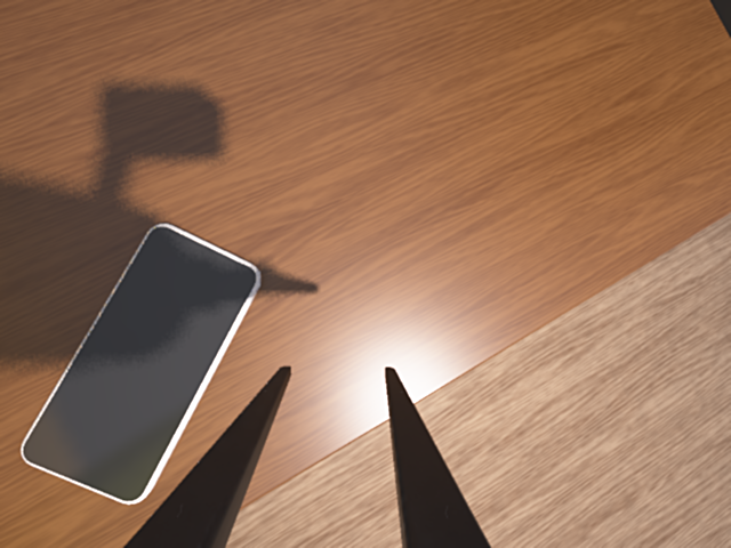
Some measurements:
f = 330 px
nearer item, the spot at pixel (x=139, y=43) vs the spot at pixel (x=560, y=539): the spot at pixel (x=139, y=43)
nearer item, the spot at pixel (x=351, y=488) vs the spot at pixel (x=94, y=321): the spot at pixel (x=94, y=321)
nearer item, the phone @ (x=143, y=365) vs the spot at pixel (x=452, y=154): the phone @ (x=143, y=365)
